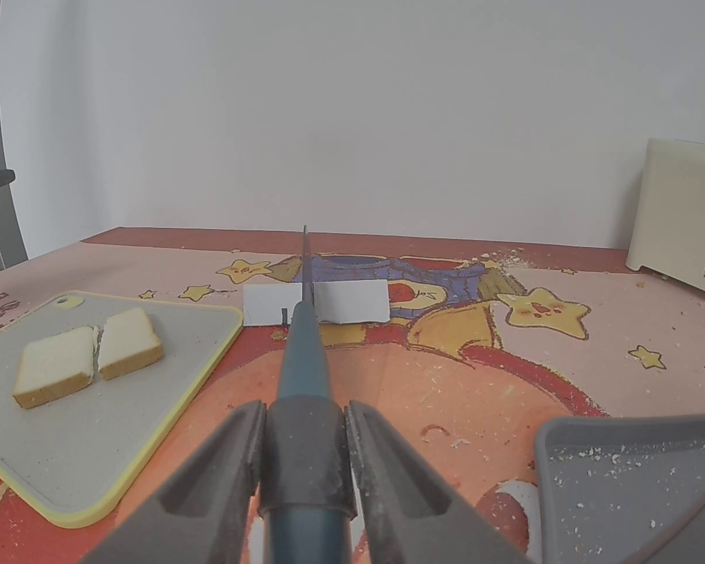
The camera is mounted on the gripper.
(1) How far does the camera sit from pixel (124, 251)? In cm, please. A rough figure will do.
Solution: It's 41 centimetres away.
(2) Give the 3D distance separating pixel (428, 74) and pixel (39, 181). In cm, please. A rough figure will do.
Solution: It's about 117 centimetres.
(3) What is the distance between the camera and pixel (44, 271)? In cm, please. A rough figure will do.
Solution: About 33 centimetres.
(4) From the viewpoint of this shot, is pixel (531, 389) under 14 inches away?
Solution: Yes
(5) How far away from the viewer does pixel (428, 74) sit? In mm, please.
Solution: Roughly 346 millimetres from the viewpoint.
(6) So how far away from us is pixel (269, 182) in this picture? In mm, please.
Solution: Looks like 460 millimetres.
